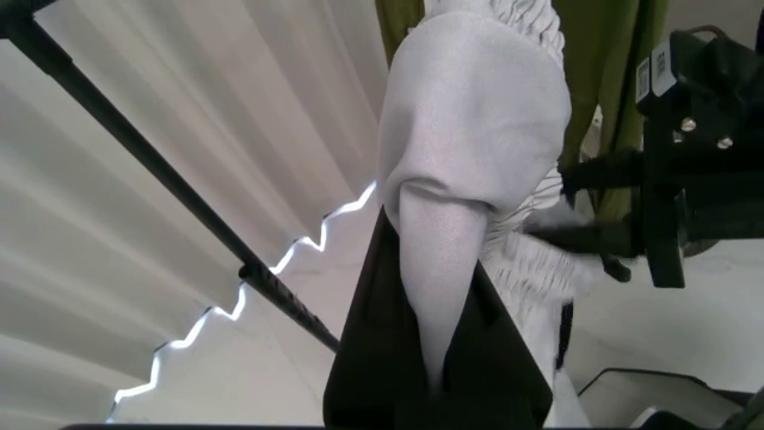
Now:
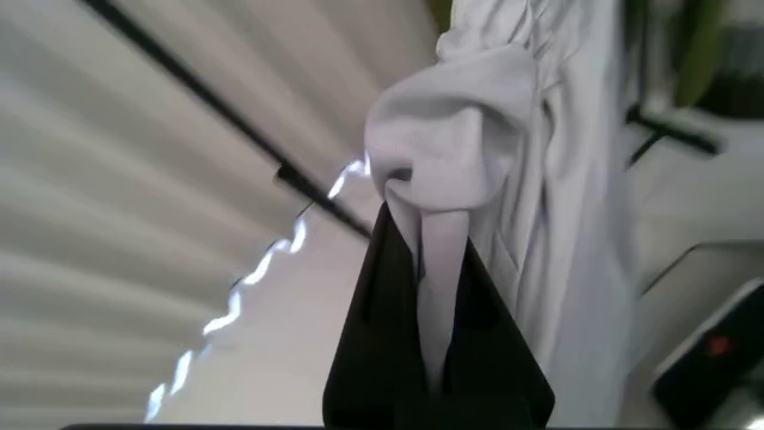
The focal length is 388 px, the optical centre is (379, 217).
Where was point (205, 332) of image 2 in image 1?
[114, 401]
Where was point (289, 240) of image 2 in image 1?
[227, 308]
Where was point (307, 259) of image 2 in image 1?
[241, 330]
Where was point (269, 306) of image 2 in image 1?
[193, 377]
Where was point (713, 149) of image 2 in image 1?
[620, 278]
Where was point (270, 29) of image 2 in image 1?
[247, 108]
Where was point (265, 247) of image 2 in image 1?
[201, 312]
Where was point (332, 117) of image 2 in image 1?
[292, 193]
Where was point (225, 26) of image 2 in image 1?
[204, 100]
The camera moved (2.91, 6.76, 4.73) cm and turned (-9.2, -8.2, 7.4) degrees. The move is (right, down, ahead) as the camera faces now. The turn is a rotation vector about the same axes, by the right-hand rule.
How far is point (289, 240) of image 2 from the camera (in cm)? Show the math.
Same point in image 1: (227, 308)
Lens distortion: small
With the camera's turn undone = (227, 308) rotated by (9.2, 8.2, -7.4) degrees = (299, 256)
Disparity in y = 256 - 240 = 16 px
Pixels from centre = 256 - 217 = 39 px
Depth = (focal length · move down - pixels from centre · move ahead) / disparity = (388 · 6.76 - 39 · 4.73) / 16 = (2622.88 - 184.47) / 16 = 2438.41 / 16 = 152.4 cm
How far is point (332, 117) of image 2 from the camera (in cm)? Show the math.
Same point in image 1: (292, 193)
Lens distortion: small
With the camera's turn undone = (292, 193) rotated by (9.2, 8.2, -7.4) degrees = (341, 139)
Disparity in y = 139 - 117 = 22 px
Pixels from centre = 139 - 217 = -78 px
Depth = (focal length · move down - pixels from centre · move ahead) / disparity = (388 · 6.76 - (-78) · 4.73) / 22 = (2622.88 - (-368.94)) / 22 = 2991.82 / 22 = 136.0 cm
